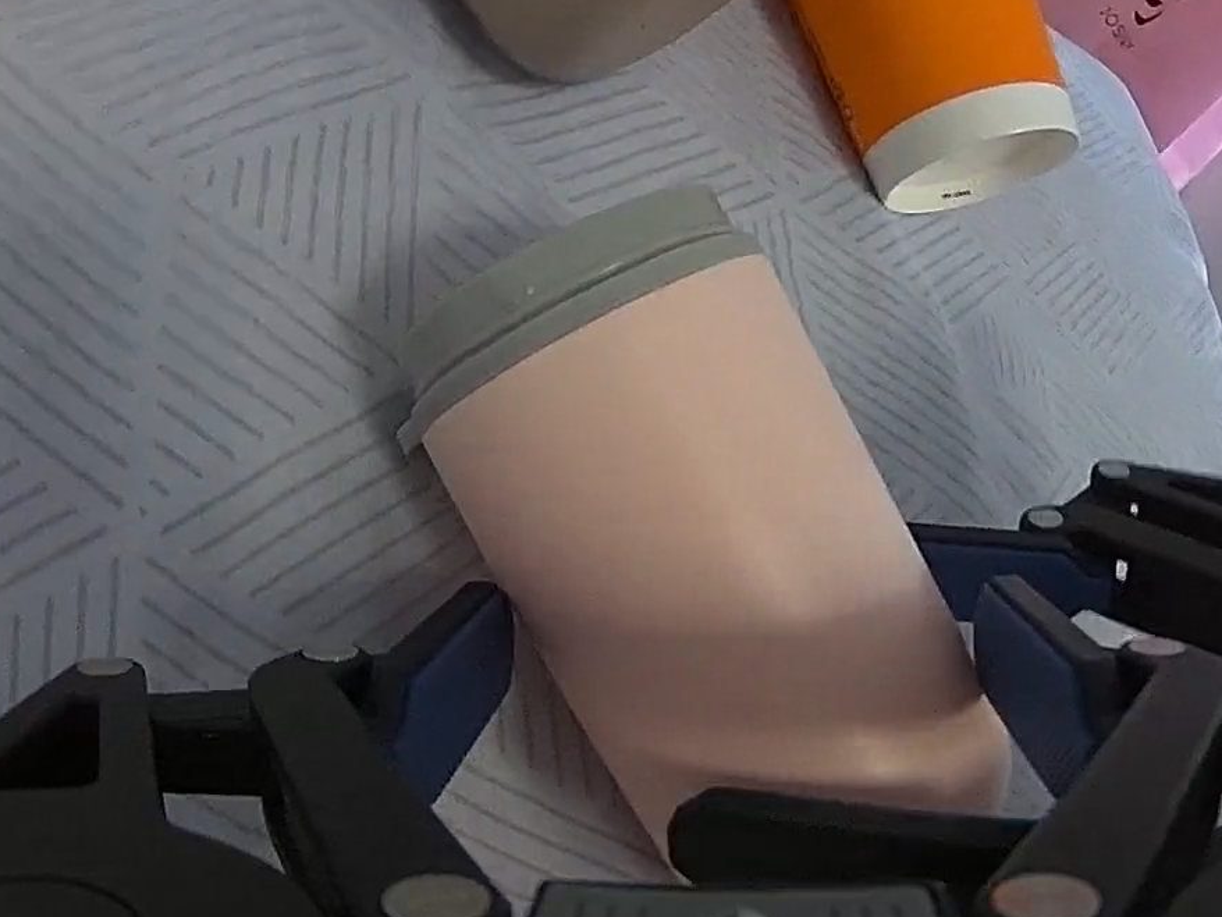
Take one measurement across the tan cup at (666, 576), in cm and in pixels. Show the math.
Physical span ≈ 5.7 cm
Endpoints: (536, 644), (875, 469)
Span in the image = √((875 - 536)² + (644 - 469)²) = 382 px
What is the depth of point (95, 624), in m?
0.125
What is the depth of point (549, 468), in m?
0.138
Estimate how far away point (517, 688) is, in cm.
16.4
